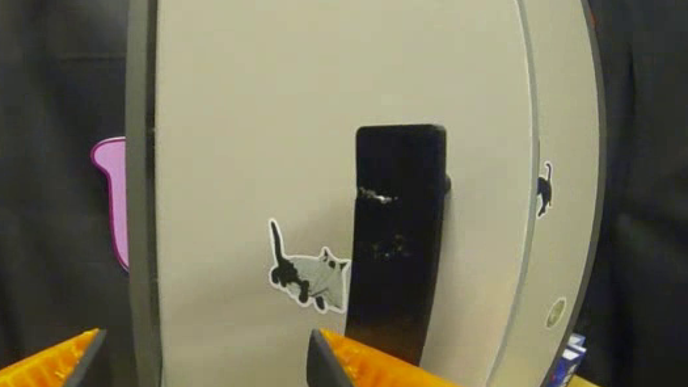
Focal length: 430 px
Q: Which one is deeper in the image, the surface at [126, 319] or the surface at [63, 40]?
A: the surface at [126, 319]
Q: Can you tell how far the surface at [39, 89] is from the camera? No need to be exact. Spell it out.
A: five hundred two millimetres
Q: Could you estimate how far the surface at [30, 141] is from the camera? No need to be exact. Spell it out.
A: five hundred twelve millimetres
Q: Find the distance between the surface at [110, 49] and the camera. No need to be exact. Spell it out.
A: five hundred thirty-six millimetres
Q: distance camera the surface at [95, 327]
No need to be exact. Spell it out.
A: six hundred five millimetres
Q: depth from camera for the surface at [77, 383]
No need to be exact. Spell it out.
A: eighty-six millimetres
